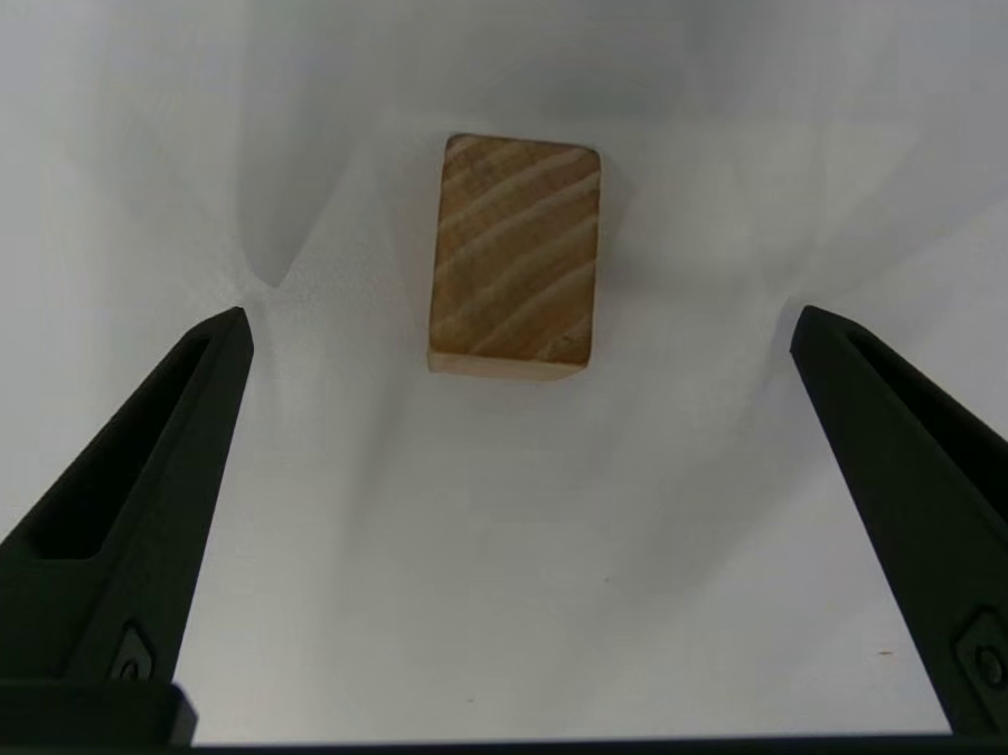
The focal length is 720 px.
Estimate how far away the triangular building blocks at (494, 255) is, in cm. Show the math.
Real size ≈ 2.5 cm
Opposite edges: (436, 251), (596, 263)
Size in the image = √((596 − 436)² + (263 − 251)²) = 160 px
Depth = focal length × real size / size in the image = 720 × 2.5 / 160 = 11.2 cm
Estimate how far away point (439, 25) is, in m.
0.105
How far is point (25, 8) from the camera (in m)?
0.105
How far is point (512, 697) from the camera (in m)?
0.232
